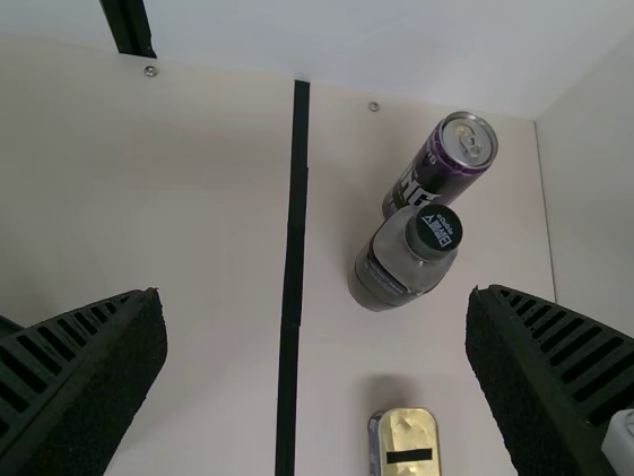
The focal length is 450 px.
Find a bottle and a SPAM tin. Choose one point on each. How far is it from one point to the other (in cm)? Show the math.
Bottle: at (404, 264), depth ~ 34.8 cm
SPAM tin: at (410, 467), depth ~ 39.0 cm
Gap across the image ~ 17.9 cm
Depth gap = 39.0 - 34.8 = 4.2 cm
Distance = sqrt(gap across the image**2 + depth gap**2) = sqrt(17.9**2 + 4.2**2) = 18.4 cm
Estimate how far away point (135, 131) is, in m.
0.464
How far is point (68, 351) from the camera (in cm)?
8.2
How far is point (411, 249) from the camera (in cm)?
33.3
